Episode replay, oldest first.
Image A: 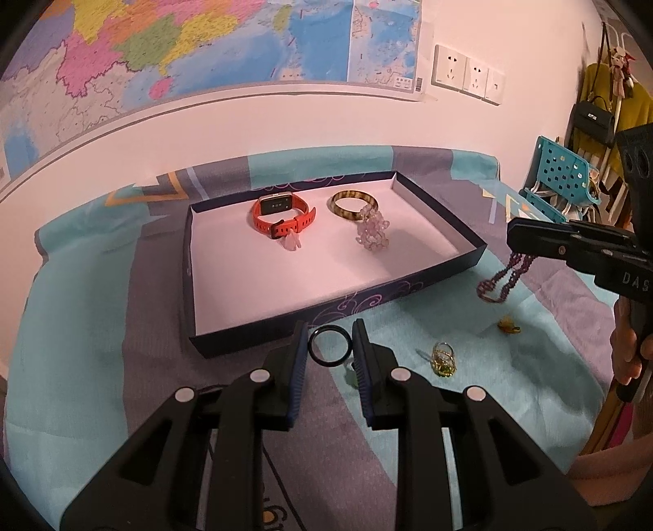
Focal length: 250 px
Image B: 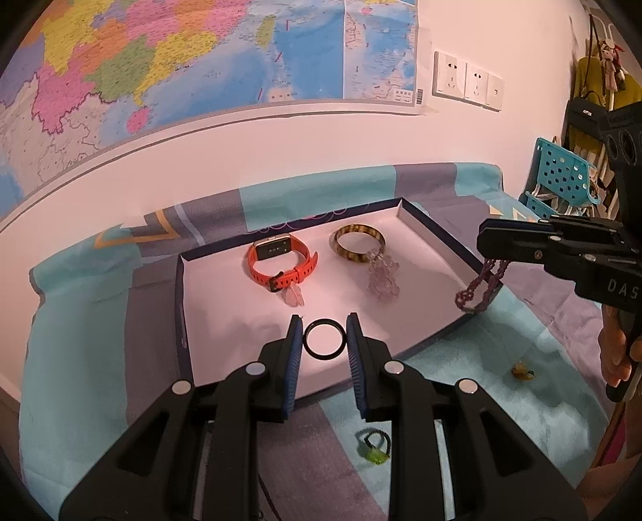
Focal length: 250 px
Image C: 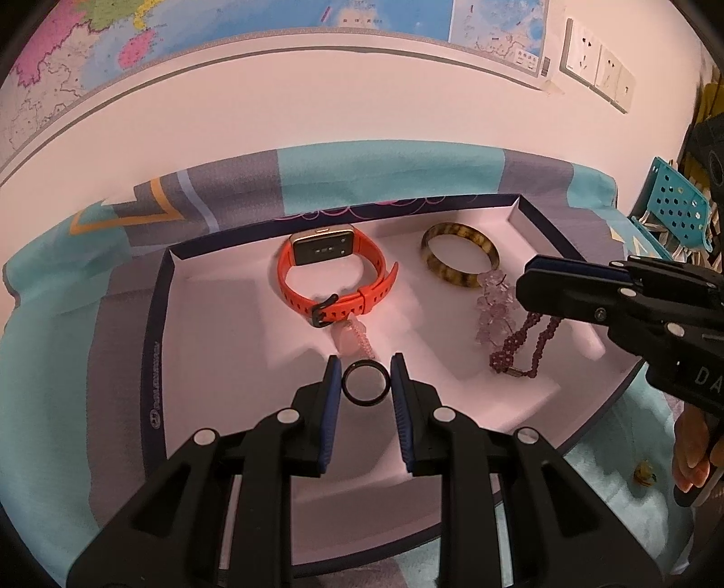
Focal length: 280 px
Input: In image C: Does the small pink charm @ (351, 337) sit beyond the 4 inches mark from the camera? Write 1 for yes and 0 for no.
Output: 1
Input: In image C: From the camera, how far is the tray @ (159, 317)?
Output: approx. 4.9 inches
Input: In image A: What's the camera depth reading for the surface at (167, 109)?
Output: approx. 9.6 inches
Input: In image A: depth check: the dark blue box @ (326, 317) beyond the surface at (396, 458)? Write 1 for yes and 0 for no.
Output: 1
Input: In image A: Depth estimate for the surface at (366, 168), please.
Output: approx. 16.4 inches
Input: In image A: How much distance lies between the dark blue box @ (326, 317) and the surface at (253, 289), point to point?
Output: approx. 2.9 inches
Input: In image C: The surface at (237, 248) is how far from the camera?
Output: approx. 6.8 inches
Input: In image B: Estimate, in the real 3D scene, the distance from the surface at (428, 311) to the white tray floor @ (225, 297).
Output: approx. 7.9 inches
